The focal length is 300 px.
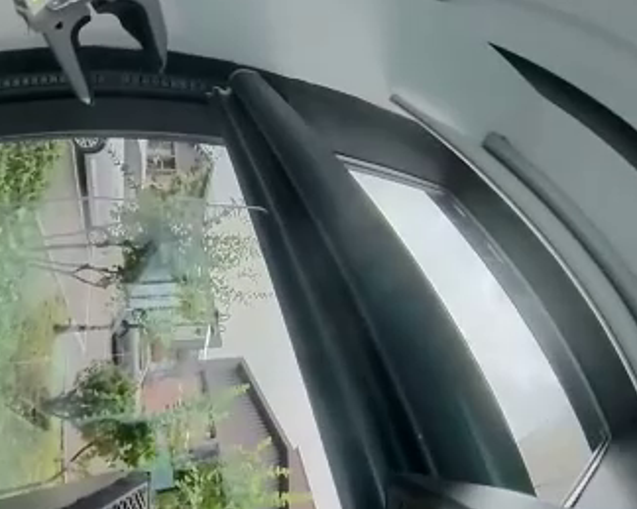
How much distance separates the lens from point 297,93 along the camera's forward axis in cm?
56.7

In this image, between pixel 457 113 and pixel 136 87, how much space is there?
0.695m

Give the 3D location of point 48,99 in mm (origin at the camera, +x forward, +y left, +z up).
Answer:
(330, 380, 262)

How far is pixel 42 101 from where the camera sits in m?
0.326

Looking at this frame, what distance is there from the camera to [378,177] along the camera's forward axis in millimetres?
771

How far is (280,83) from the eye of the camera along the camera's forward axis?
1.772 feet

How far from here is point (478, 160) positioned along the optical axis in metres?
0.511

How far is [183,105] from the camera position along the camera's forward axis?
1.470 feet

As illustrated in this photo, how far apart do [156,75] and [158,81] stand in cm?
1.0

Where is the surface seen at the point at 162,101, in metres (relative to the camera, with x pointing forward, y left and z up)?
(0.428, 0.233, 0.255)

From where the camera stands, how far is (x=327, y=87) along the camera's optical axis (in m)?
0.581

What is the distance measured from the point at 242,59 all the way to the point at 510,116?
71.5 centimetres

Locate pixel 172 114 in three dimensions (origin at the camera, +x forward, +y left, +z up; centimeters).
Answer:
(44.4, 22.4, 23.6)

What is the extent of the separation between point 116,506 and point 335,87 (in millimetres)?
676

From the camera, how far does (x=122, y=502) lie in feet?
0.200

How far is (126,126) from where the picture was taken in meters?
0.411
